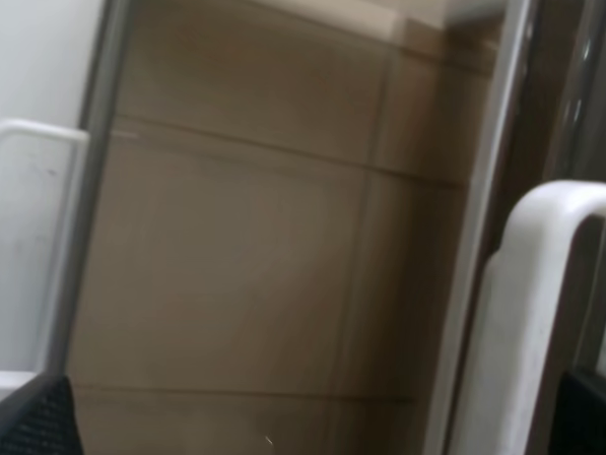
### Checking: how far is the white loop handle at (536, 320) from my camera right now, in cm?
19.4 centimetres

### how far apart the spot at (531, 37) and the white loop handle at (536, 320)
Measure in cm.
11.8 centimetres

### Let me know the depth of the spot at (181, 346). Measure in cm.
31.3 centimetres

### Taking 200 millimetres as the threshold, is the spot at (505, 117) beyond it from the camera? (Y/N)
Y

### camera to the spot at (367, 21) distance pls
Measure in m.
0.327 metres

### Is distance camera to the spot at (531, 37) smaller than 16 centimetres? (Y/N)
N

